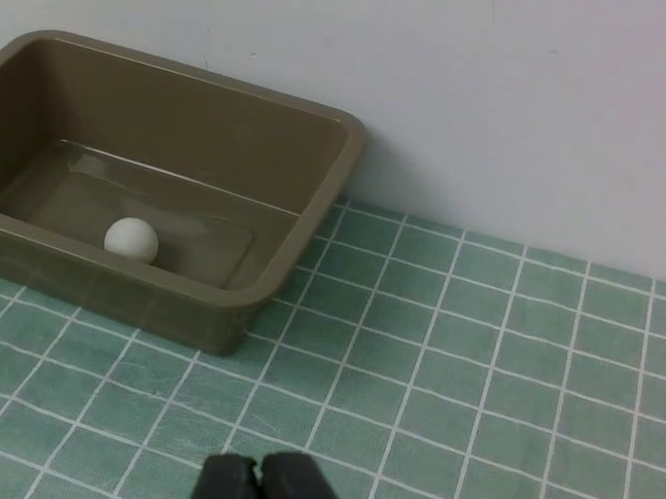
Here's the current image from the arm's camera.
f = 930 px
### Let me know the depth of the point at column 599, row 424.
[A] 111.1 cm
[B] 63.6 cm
B

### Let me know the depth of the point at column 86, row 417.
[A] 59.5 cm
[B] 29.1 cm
A

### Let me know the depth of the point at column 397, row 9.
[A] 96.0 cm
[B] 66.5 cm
B

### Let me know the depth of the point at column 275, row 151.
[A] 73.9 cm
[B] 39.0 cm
A

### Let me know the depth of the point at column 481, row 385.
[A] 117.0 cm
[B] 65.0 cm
B

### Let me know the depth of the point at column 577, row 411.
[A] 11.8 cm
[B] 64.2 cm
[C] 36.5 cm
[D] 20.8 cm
B

